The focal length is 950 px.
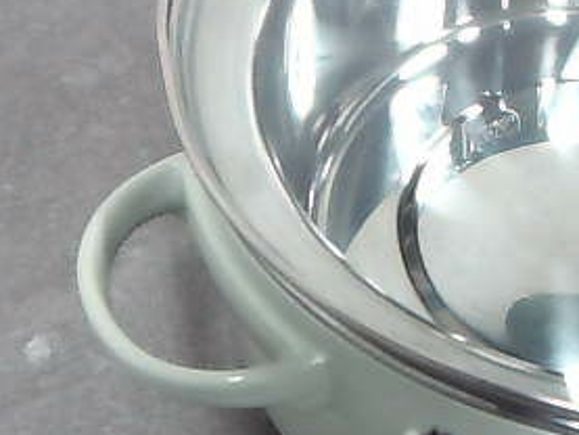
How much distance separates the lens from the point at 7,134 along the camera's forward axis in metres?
0.439

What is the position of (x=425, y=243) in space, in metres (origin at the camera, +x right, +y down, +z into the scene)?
(0.045, 0.009, 0.316)

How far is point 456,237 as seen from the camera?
0.317 metres

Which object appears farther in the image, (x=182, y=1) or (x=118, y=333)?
(x=182, y=1)

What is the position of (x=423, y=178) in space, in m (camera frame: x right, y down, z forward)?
(0.047, -0.014, 0.331)

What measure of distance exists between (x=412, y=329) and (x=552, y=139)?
16.9 centimetres

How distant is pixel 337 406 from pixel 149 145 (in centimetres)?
22.8

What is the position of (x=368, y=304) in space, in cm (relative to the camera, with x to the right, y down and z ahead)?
(1.6, 1.8, 19.4)

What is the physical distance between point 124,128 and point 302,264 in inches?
9.72

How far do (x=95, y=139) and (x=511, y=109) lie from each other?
0.612ft

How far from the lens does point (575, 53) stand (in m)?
0.336

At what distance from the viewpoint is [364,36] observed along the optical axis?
1.028 ft

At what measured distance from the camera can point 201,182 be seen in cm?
21.8

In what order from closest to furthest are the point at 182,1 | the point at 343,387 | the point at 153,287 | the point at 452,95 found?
the point at 343,387, the point at 182,1, the point at 452,95, the point at 153,287

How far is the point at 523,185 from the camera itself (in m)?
0.326

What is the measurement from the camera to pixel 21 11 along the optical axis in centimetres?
48.7

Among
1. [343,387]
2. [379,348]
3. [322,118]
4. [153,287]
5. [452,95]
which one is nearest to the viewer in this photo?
[379,348]

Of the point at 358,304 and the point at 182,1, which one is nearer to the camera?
the point at 358,304

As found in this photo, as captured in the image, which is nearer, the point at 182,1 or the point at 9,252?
the point at 182,1

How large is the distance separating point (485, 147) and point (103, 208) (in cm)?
14.8

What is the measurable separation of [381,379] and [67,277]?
0.219 m

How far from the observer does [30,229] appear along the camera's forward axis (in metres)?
0.406

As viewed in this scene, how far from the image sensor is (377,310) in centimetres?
19.3
